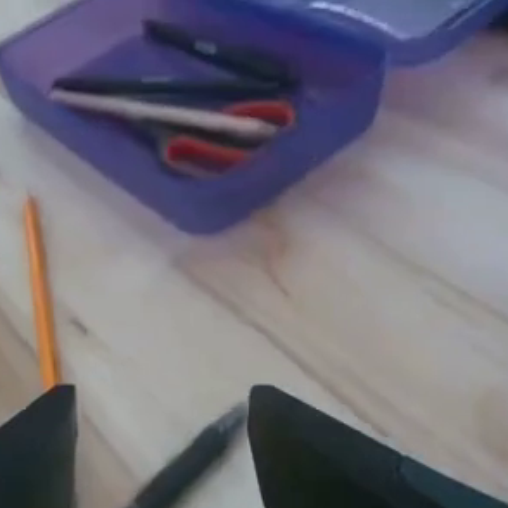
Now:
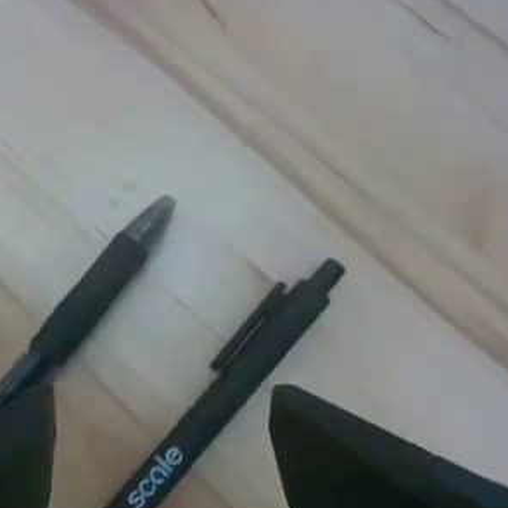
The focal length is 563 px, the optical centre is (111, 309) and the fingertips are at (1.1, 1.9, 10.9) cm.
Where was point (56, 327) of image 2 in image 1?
[154, 489]
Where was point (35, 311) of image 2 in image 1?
[140, 479]
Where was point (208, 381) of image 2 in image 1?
out of view
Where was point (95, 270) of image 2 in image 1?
[188, 453]
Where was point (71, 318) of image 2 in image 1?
[167, 483]
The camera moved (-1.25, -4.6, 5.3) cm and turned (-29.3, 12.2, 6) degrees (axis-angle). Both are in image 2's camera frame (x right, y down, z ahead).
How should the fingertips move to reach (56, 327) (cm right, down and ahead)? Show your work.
Same point in image 1: (154, 489)
Lens distortion: small
With the camera's turn undone = (154, 489) rotated by (29.3, -12.2, -6) degrees = (35, 194)
Parallax in y = 194 - 327 = -133 px
Pixels from centre = 194 - 309 = -115 px
Depth = (focal length * move down - pixels from centre * move ahead) / parallax = (563 * (-4.6) - (-115) * 5.3) / (-133) = (-2589.8 - (-609.5)) / (-133) = -1980.3 / (-133) = 14.9 cm
Right of the camera = (x - centre x) * depth / focal length = (56 - 111) * 14.9 / 563 = -1.5 cm
Down from the camera = (y - centre y) * depth / focal length = (327 - 309) * 14.9 / 563 = 0.5 cm
From the fingertips = (right, down, depth) - fingertips = (-1.5, 0.5, 14.9) - (1.1, 1.9, 10.9) = (-2.6, -1.4, 4.0) cm
If I closed now, would that point be between the fingertips? no
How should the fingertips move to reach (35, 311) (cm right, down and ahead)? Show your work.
Same point in image 1: (140, 479)
Lens distortion: small
With the camera's turn undone = (140, 479) rotated by (29.3, -12.2, -6) degrees = (20, 186)
Parallax in y = 186 - 311 = -125 px
Pixels from centre = 186 - 309 = -123 px
Depth = (focal length * move down - pixels from centre * move ahead) / parallax = (563 * (-4.6) - (-123) * 5.3) / (-125) = (-2589.8 - (-651.9)) / (-125) = -1937.9 / (-125) = 15.5 cm
Right of the camera = (x - centre x) * depth / focal length = (35 - 111) * 15.5 / 563 = -2.1 cm
Down from the camera = (y - centre y) * depth / focal length = (311 - 309) * 15.5 / 563 = 0.1 cm
From the fingertips = (right, down, depth) - fingertips = (-2.1, 0.1, 15.5) - (1.1, 1.9, 10.9) = (-3.2, -1.8, 4.6) cm
If I closed now, would that point be between the fingertips? no
